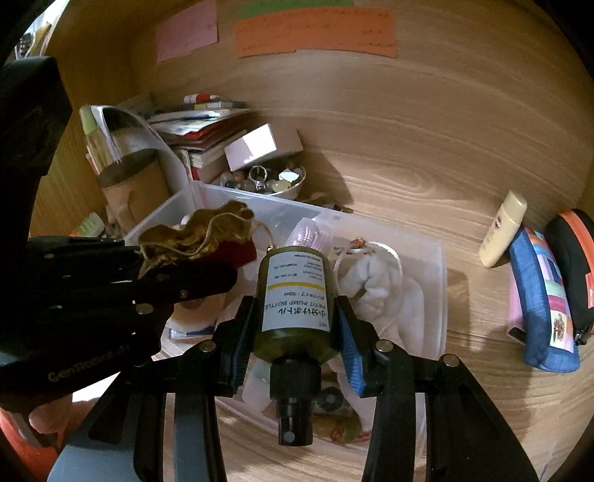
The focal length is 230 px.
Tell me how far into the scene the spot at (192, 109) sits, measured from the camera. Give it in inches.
9.9

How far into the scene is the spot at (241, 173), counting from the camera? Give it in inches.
10.3

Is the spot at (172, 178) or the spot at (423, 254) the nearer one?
spot at (423, 254)

